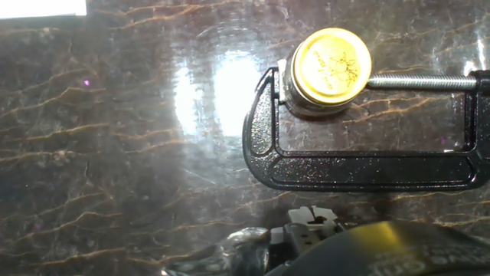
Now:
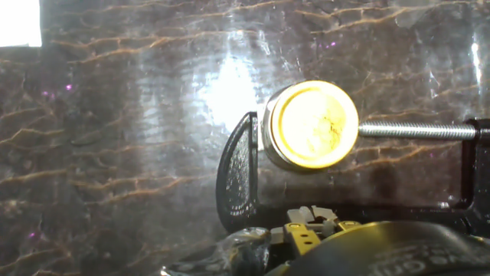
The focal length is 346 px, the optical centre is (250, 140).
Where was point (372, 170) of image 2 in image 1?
[383, 120]
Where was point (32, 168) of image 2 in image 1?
[78, 122]
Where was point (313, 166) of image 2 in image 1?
[331, 102]
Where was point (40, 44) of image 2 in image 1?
[85, 13]
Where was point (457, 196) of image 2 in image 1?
[461, 142]
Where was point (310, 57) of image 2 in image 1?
[325, 19]
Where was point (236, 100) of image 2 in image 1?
[259, 60]
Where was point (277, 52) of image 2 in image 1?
[295, 16]
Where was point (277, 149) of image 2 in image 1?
[298, 89]
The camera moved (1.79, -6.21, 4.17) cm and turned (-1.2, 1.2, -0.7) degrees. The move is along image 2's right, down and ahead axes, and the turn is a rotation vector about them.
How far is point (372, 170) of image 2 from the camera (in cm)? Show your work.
Same point in image 1: (383, 120)
Lens distortion: small
Without the rotation = (383, 120) rotated by (1.2, -1.2, 0.7) degrees = (375, 114)
Shift in y = 114 - 170 = -56 px
Pixels from centre = 114 - 140 = -26 px
Depth = (focal length * move down - pixels from centre * move ahead) / shift = (346 * (-6.21) - (-26) * 4.17) / (-56) = (-2148.66 - (-108.42)) / (-56) = -2040.24 / (-56) = 36.4 cm
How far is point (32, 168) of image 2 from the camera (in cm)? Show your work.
Same point in image 1: (78, 122)
Lens distortion: small
Without the rotation = (78, 122) rotated by (1.2, -1.2, 0.7) degrees = (69, 112)
Shift in y = 112 - 168 = -56 px
Pixels from centre = 112 - 140 = -28 px
Depth = (focal length * move down - pixels from centre * move ahead) / shift = (346 * (-6.21) - (-28) * 4.17) / (-56) = (-2148.66 - (-116.76)) / (-56) = -2031.9 / (-56) = 36.3 cm
